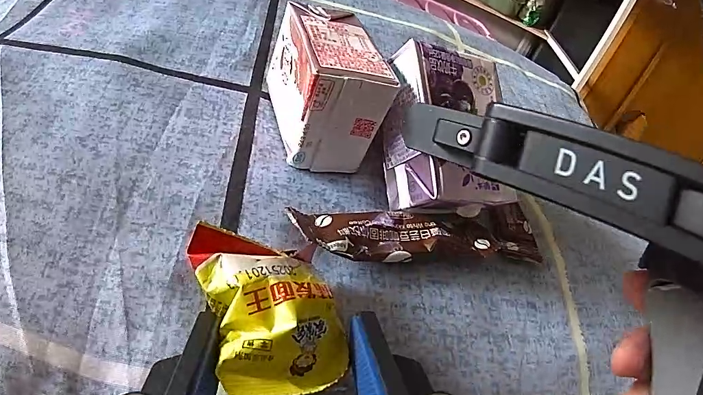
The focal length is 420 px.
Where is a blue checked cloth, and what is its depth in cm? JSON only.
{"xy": [20, 160], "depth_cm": 14.9}
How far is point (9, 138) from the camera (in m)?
0.154
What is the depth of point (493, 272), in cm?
17.7
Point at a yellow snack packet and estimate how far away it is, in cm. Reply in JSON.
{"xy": [277, 338], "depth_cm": 10.4}
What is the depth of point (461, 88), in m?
0.167
